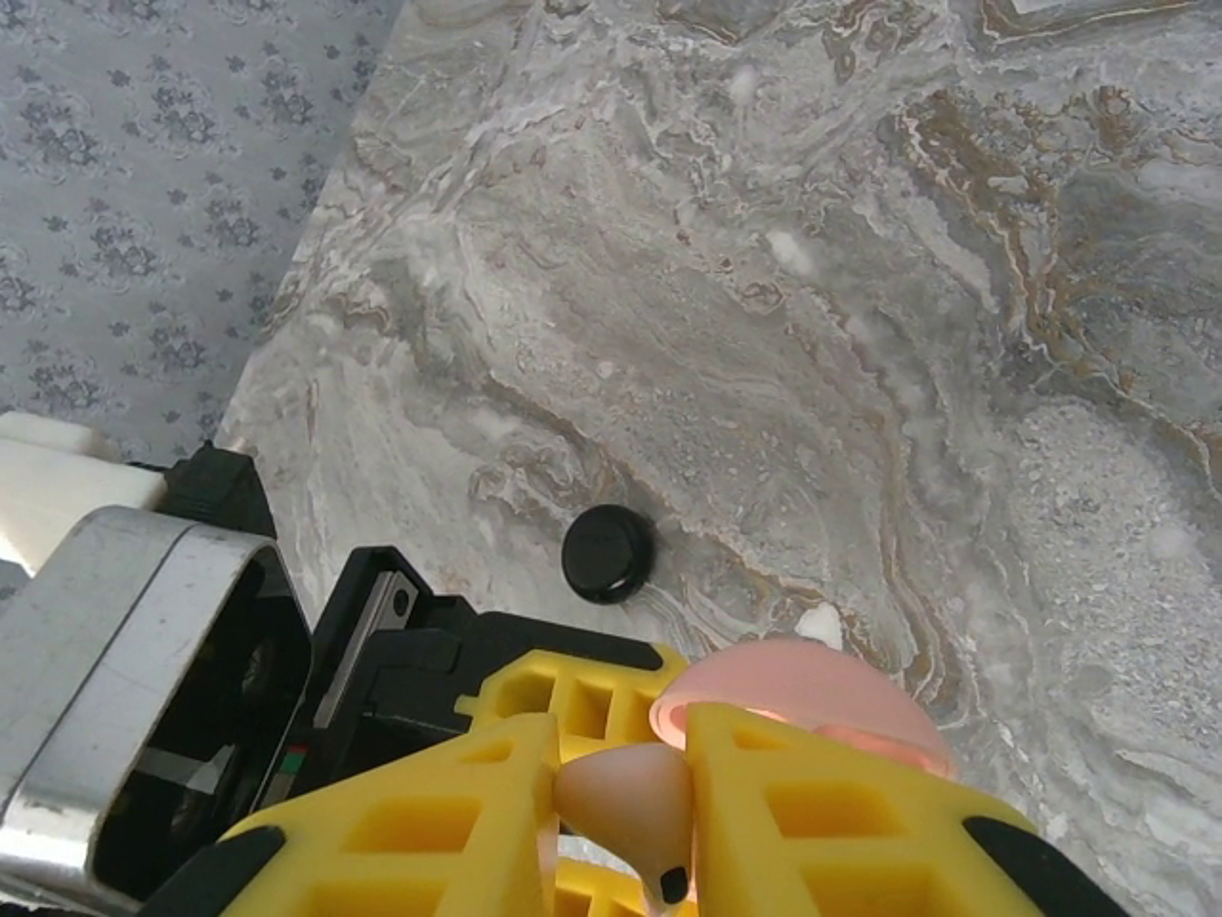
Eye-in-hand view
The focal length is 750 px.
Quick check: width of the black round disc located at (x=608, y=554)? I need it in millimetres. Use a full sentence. Measured across, the black round disc located at (x=608, y=554) comes to 46 mm.
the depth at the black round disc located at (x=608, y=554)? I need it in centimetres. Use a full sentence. The z-distance from the camera to the black round disc located at (x=608, y=554) is 35.9 cm.
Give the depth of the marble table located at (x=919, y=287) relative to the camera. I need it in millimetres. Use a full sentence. Seen from the camera, the marble table located at (x=919, y=287) lies at a depth of 327 mm.
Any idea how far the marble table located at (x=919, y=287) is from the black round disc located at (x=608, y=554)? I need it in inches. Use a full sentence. A string stretched from the marble table located at (x=919, y=287) to the black round disc located at (x=608, y=554) would measure 7.3 in.
